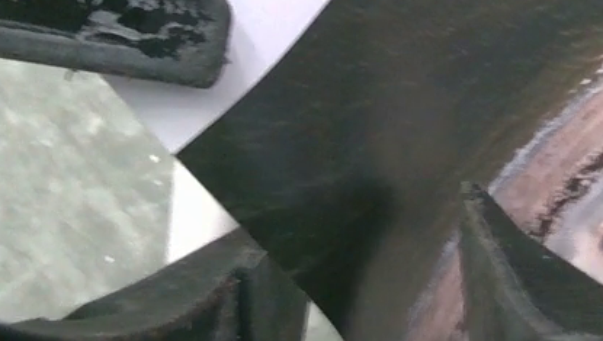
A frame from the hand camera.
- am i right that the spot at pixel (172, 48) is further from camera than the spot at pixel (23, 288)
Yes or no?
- No
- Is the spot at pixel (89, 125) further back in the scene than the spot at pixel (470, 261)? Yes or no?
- Yes
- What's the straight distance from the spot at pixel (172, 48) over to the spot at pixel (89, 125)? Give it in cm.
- 22.3 centimetres
